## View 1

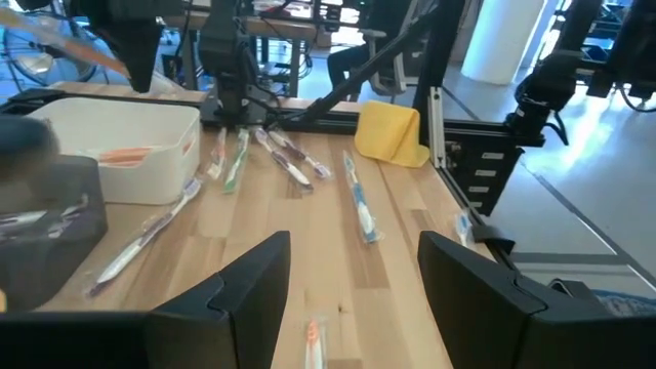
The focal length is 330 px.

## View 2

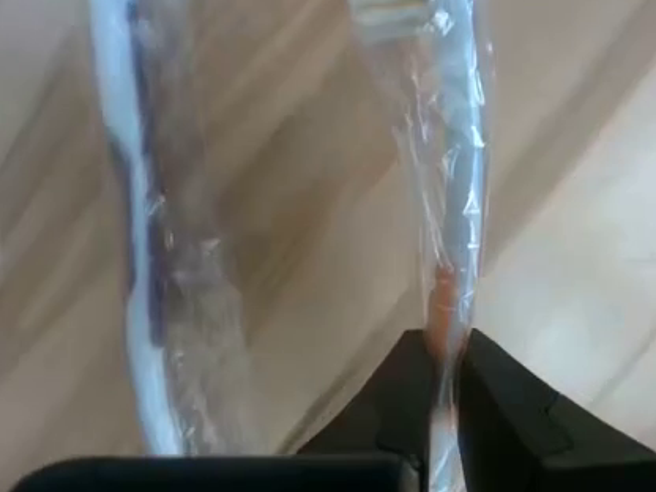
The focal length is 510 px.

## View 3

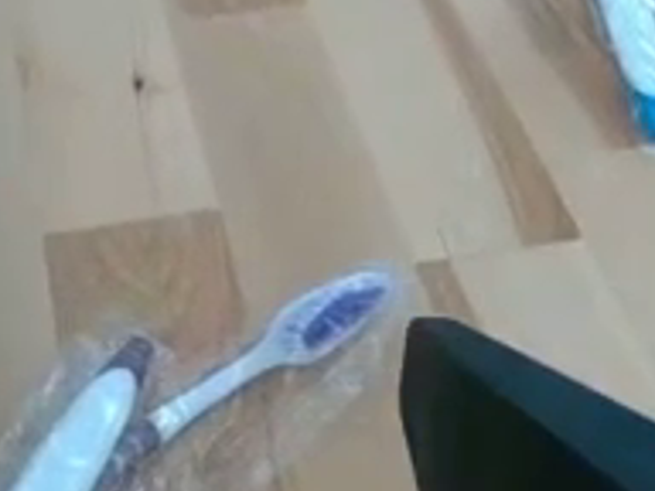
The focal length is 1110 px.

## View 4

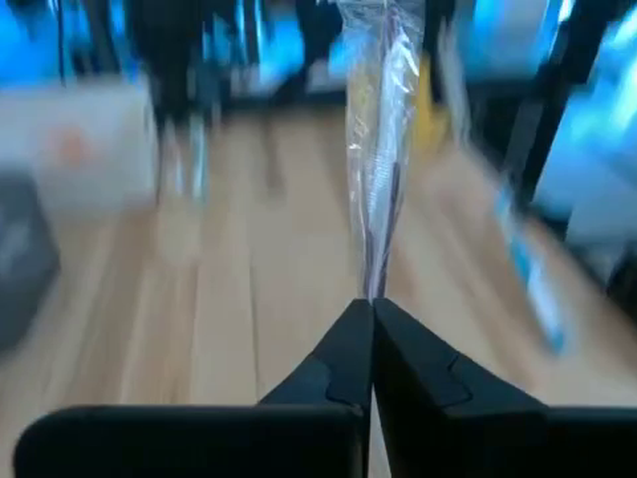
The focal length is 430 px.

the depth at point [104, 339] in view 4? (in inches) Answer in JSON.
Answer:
{"result_in": 12.5}
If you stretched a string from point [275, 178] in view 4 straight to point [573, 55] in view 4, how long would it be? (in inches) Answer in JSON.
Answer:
{"result_in": 19.8}
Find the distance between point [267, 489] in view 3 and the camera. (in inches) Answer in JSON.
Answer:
{"result_in": 9.5}
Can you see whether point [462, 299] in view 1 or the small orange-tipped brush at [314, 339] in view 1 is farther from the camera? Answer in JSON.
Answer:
{"result": "small orange-tipped brush at [314, 339] in view 1"}
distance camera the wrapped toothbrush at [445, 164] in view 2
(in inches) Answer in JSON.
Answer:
{"result_in": 4.4}
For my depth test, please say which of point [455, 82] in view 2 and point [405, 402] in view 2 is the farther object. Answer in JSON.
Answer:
{"result": "point [455, 82] in view 2"}
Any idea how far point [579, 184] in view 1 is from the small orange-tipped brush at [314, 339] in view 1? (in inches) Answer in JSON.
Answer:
{"result_in": 110.1}
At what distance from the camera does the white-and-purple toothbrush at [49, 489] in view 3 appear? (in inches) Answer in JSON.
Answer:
{"result_in": 8.7}
